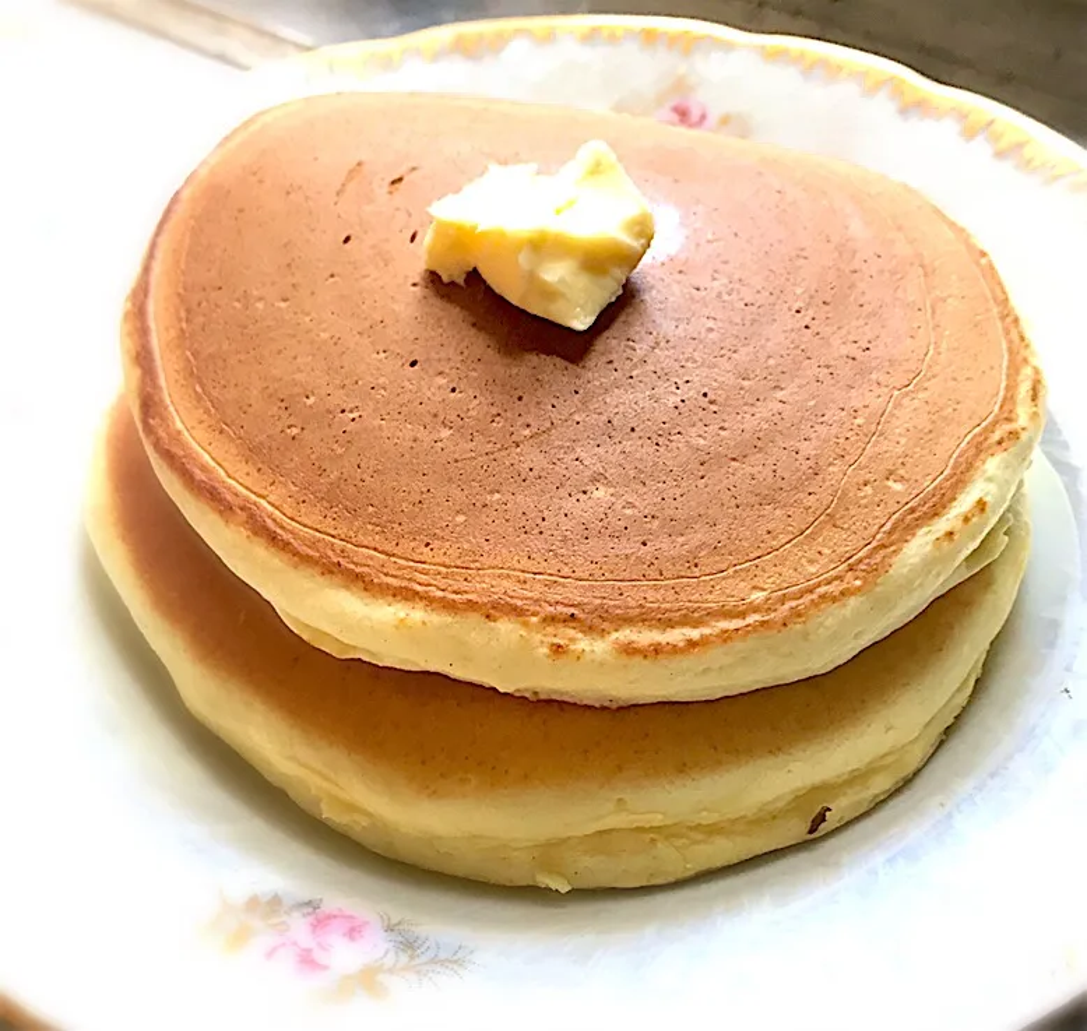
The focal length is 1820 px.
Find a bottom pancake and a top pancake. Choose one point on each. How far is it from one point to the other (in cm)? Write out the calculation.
Bottom pancake: at (521, 746), depth: about 26.6 cm
Top pancake: at (573, 443), depth: about 26.8 cm
Difference across the image: about 4.5 cm
Depth difference = 26.8 - 26.6 = 0.2 cm
Total distance = sqrt(difference across the image^2 + depth difference^2) = sqrt(4.5^2 + 0.2^2) = 4.5 cm
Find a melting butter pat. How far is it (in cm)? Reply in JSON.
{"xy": [546, 234], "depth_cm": 27.1}
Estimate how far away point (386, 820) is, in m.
0.272
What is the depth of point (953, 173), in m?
0.356
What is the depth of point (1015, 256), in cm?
34.2
